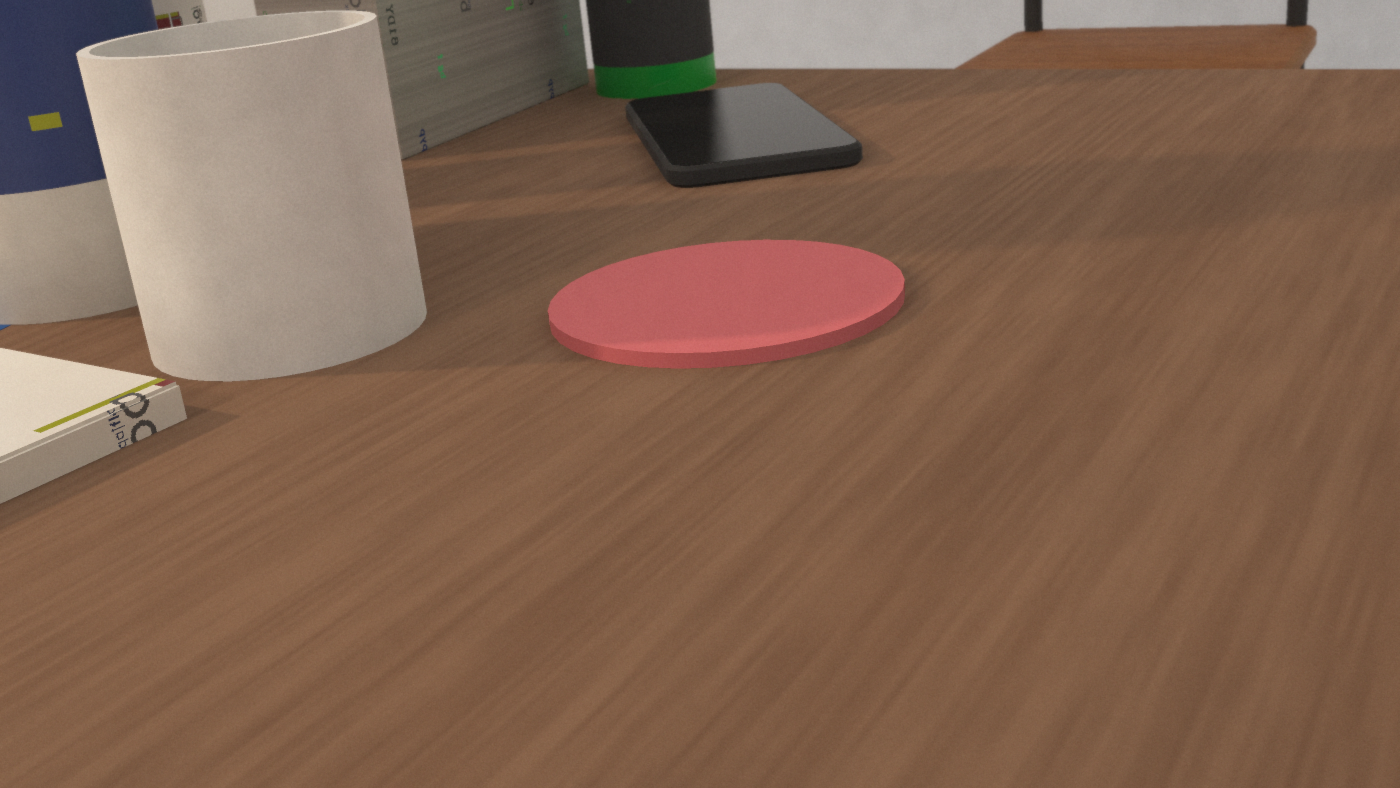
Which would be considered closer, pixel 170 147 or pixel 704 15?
pixel 170 147

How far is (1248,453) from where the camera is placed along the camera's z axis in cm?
28.3

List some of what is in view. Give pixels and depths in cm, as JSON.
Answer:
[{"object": "coaster", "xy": [726, 303], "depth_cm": 38.7}]

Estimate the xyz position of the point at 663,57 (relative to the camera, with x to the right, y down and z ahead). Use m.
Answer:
(-0.017, -0.161, 0.700)

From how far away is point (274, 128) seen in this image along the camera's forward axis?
1.172ft

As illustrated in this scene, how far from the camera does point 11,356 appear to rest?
1.254 feet

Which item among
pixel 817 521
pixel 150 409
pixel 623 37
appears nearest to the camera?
pixel 817 521

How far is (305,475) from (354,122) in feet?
0.338

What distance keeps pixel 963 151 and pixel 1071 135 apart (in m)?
0.043

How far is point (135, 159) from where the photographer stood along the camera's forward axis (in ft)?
1.184

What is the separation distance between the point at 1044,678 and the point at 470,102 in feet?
1.643

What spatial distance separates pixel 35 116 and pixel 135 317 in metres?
0.064

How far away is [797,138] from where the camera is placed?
55.0 cm

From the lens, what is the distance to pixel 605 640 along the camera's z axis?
0.241 meters

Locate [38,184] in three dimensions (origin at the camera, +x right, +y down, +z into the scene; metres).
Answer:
(-0.194, -0.061, 0.428)

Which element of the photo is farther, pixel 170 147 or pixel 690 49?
pixel 690 49

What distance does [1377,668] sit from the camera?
0.699 ft

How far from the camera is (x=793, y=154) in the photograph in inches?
20.79
